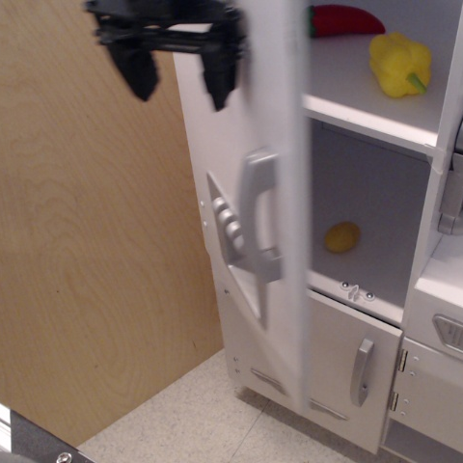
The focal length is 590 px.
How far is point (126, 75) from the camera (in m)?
0.385
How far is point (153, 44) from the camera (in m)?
0.368
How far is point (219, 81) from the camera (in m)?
0.364
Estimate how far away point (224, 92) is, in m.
0.373
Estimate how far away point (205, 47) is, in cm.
34.7
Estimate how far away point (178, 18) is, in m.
0.341
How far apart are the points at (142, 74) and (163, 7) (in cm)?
6.9
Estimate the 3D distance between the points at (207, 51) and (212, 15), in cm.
2.0
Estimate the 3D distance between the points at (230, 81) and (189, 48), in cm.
3.9
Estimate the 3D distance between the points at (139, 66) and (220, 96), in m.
0.060
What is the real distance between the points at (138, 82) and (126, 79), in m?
0.008
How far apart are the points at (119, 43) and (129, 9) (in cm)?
2.3
